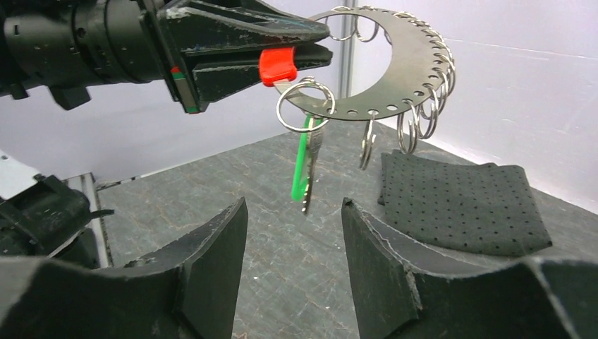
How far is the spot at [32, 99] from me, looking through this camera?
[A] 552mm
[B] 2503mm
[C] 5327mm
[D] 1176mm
[A]

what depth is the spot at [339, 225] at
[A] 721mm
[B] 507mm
[B]

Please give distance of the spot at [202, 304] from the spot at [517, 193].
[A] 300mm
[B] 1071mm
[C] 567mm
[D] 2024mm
[C]

